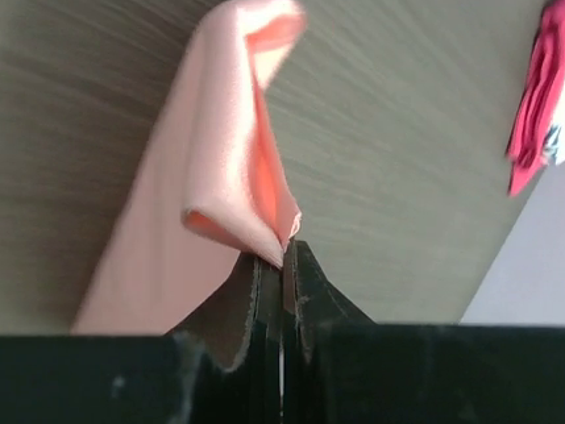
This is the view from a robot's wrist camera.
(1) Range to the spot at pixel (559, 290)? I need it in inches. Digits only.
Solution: 33.0
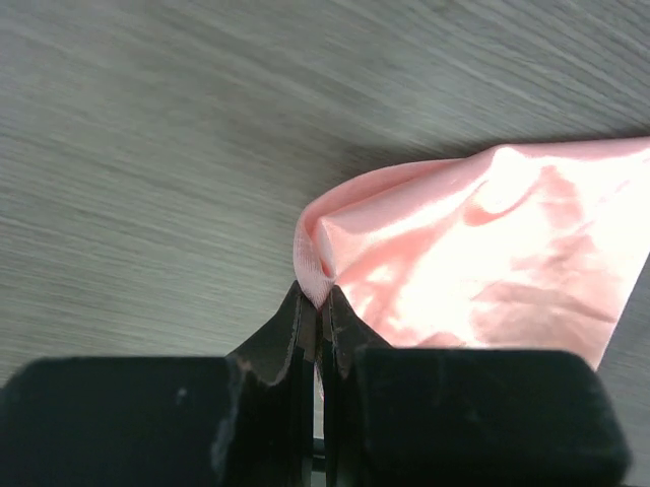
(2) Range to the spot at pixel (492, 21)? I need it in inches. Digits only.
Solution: 6.4
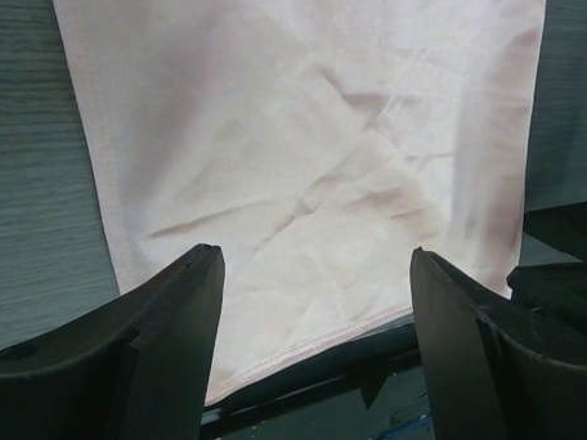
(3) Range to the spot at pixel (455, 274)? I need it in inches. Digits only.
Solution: 4.5
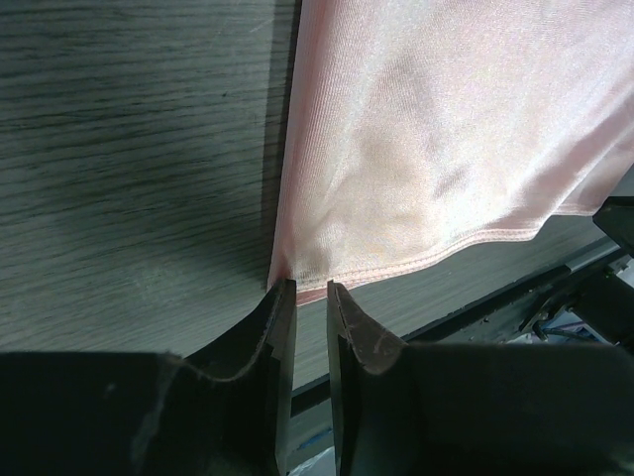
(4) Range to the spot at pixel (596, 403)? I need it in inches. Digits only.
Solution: 1.2
